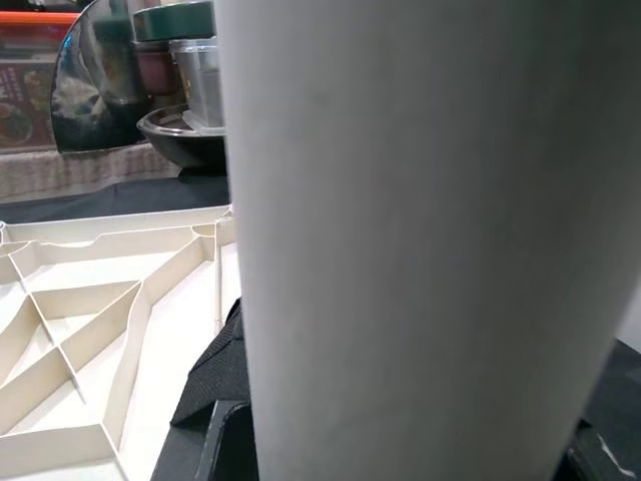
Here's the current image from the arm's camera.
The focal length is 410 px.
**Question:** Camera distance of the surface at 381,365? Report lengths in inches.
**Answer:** around 2.0 in

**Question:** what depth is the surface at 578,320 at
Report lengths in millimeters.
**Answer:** around 49 mm

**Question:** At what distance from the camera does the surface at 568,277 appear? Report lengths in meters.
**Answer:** around 0.046 m

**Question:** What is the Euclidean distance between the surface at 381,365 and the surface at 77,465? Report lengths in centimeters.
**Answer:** around 29.1 cm

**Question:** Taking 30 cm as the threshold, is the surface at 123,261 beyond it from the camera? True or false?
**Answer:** true

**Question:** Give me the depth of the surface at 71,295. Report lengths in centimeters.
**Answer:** around 36.9 cm

